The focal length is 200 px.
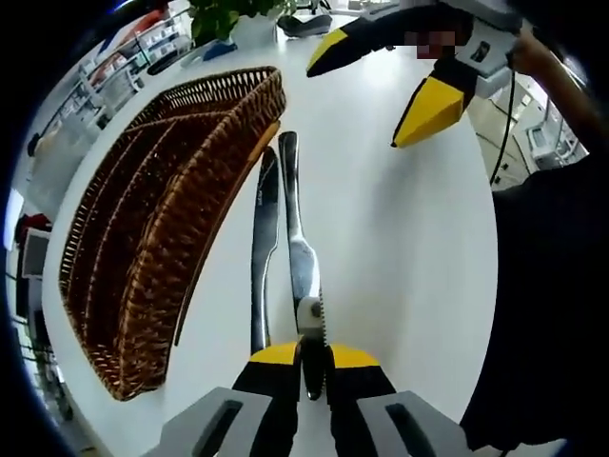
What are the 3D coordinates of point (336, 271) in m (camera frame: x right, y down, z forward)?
(0.015, 0.018, 0.136)

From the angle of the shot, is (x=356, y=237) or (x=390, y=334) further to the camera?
(x=356, y=237)

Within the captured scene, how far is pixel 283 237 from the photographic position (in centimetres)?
14.5

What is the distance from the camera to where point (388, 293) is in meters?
0.129

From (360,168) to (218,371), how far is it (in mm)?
199

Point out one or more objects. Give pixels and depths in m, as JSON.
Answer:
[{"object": "brown wicker cutlery basket", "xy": [152, 228], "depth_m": 0.094}, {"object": "white table", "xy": [399, 247], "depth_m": 0.139}, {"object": "serrated steel table knife", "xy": [301, 269], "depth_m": 0.137}]

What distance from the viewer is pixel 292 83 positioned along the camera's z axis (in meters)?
0.223

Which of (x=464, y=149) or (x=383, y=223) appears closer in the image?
(x=383, y=223)

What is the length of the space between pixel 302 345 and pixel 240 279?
0.063 meters

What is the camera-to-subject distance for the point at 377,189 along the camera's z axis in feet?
0.508

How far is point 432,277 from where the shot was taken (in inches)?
5.13

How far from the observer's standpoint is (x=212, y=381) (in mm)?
111

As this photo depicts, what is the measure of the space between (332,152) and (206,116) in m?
0.124

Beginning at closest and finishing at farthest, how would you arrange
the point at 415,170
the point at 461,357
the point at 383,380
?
the point at 383,380
the point at 461,357
the point at 415,170

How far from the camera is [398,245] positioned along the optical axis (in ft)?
0.457

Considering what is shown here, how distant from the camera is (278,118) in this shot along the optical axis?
0.625 feet

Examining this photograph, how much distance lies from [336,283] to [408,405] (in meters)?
0.094

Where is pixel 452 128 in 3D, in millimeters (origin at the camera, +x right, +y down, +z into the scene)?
(181, -155, 185)
